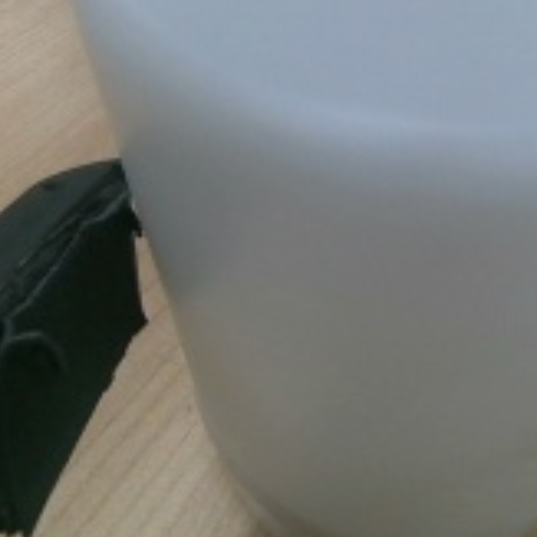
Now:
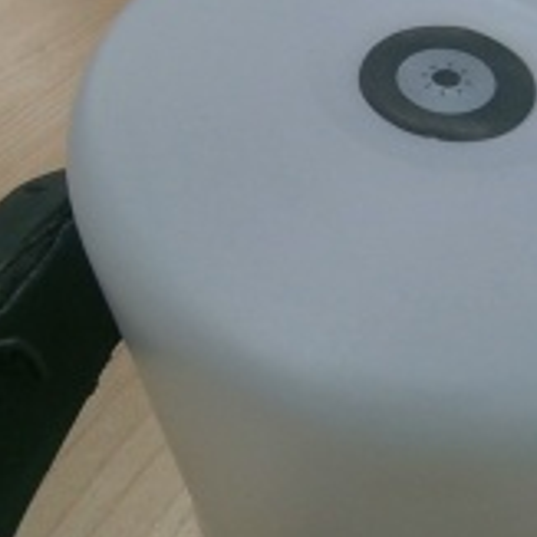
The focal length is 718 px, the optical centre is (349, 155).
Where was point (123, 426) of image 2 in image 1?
hidden
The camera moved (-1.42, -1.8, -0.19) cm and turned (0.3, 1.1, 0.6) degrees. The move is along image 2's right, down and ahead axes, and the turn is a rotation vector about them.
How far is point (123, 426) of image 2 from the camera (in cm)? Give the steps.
Same point in image 1: hidden, so can't triangulate
Depth by eye ≈ 17.2 cm
